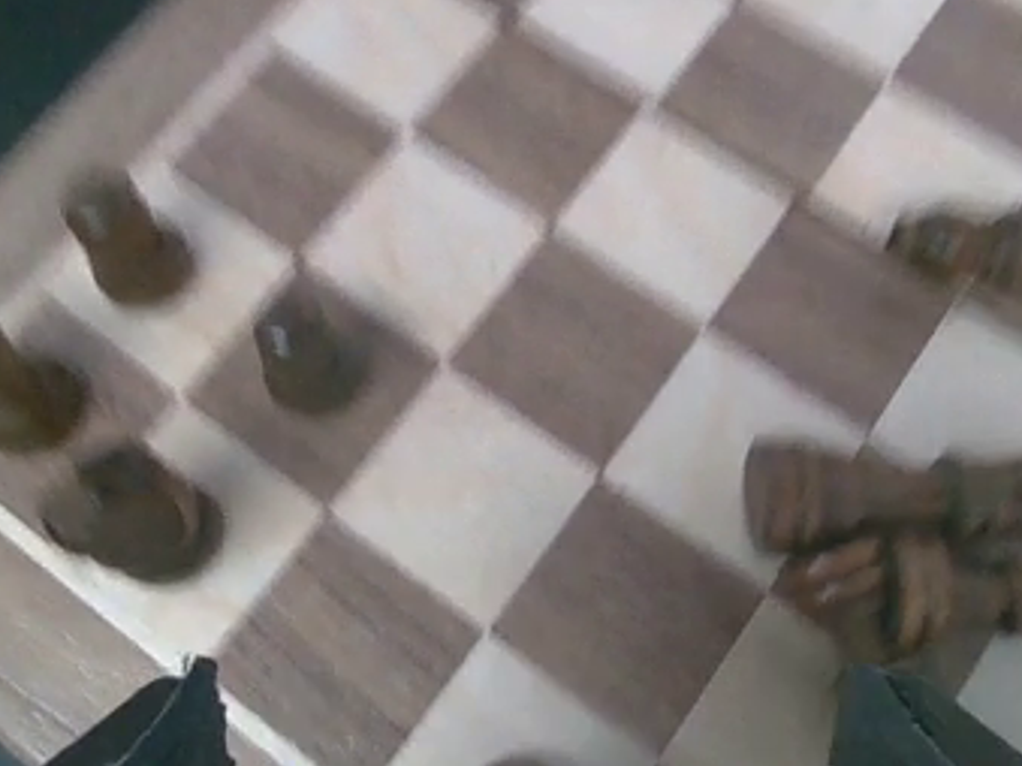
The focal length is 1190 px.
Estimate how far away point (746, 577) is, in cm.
17.8
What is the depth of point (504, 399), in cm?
18.8
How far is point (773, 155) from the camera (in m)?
0.20
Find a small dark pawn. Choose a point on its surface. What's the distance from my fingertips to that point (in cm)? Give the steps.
Where the fingertips would meet: at (534, 740), depth ~ 9.6 cm
Small dark pawn: at (140, 257), depth ~ 18.2 cm
Ahead = object depth - fingertip depth = 18.2 - 9.6 = 8.6 cm
Right of the fingertips ~ -5.8 cm
Down from the fingertips ~ -4.4 cm
Straight-line distance = sqrt(ahead**2 + right**2 + down**2) = sqrt(8.6**2 + (-5.8)**2 + (-4.4)**2) = 11.3 cm
